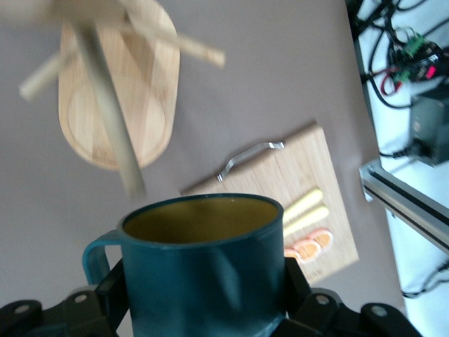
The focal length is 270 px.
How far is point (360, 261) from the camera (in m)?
0.600
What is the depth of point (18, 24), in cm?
29.2
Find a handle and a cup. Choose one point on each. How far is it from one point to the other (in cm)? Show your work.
Handle: at (251, 152), depth ≈ 42.0 cm
Cup: at (205, 266), depth ≈ 9.6 cm
Offset across the image ≈ 7.7 cm
Depth offset = 42.0 - 9.6 = 32.4 cm
Straight-line distance = sqrt(offset across the image^2 + depth offset^2) = sqrt(7.7^2 + 32.4^2) = 33.3 cm
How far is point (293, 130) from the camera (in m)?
0.423
